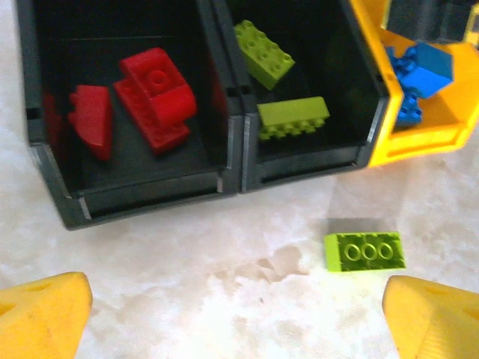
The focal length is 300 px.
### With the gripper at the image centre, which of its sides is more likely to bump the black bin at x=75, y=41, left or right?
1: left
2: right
1

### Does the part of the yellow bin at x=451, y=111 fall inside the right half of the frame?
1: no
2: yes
2

